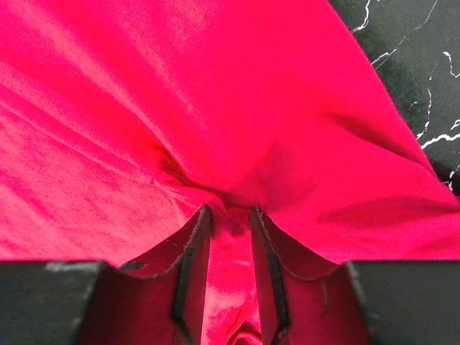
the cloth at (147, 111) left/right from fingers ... left by 0.038m
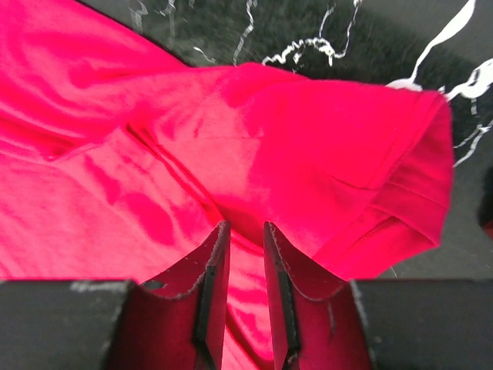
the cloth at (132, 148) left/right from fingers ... left by 0.069m
